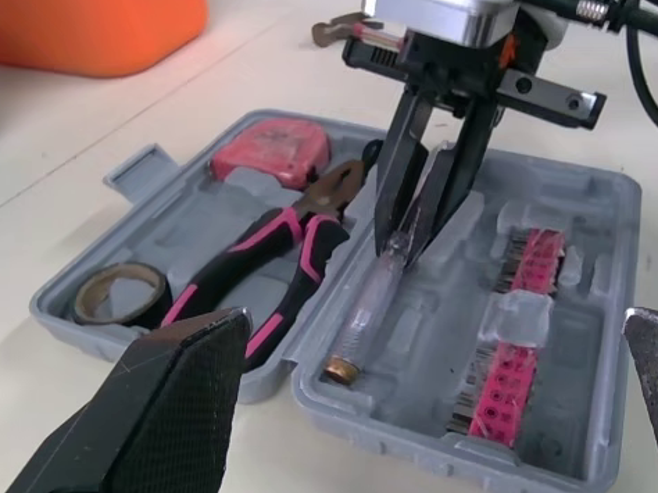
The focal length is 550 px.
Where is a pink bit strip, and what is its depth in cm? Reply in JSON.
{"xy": [511, 356], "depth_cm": 21.5}
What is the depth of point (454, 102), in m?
0.220
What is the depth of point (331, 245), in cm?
26.8
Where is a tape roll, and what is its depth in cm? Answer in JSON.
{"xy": [117, 293], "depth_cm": 25.6}
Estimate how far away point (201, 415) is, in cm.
7.8
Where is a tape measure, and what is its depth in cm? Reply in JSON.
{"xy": [271, 154], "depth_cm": 32.2}
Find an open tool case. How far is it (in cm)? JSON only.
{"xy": [603, 250], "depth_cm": 27.1}
